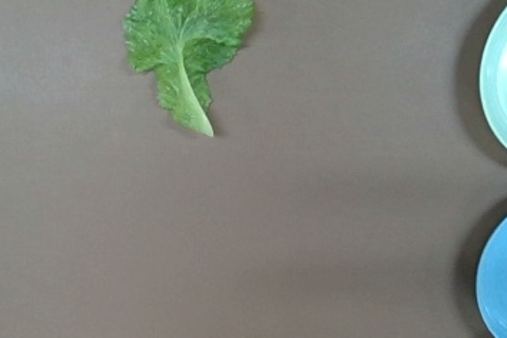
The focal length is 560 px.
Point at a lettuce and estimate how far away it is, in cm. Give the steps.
Position in the image: (185, 27)
Edge pixels: (125, 19), (232, 56)
Size in pixels = sqrt((232 - 125)**2 + (56 - 19)**2) = 113 px
True size ~ 11.4 cm
Depth = focal length * true size / size in pixels = 560 * 11.4 / 113 = 56.5 cm
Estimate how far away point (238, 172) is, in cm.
58.8
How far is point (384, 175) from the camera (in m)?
0.584
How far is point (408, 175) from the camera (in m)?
0.583
